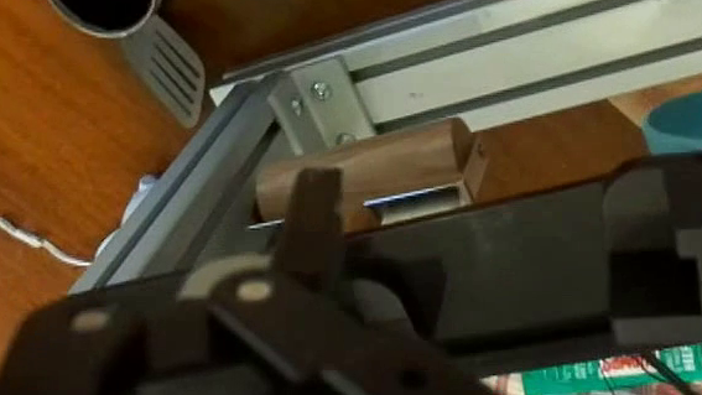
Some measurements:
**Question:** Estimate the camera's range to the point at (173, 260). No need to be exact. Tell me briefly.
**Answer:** Approximately 0.44 meters.

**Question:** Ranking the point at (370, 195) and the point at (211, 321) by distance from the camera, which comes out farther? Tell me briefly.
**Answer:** The point at (370, 195) is farther.

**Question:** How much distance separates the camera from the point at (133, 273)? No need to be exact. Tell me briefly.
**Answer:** Depth: 0.42 meters.

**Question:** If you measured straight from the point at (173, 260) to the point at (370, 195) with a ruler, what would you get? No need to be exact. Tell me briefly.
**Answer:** Somewhere around 0.10 meters.

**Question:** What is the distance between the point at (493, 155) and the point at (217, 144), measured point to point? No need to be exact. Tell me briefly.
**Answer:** approx 0.21 meters

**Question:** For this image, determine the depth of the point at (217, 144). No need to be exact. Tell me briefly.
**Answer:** About 0.52 meters.

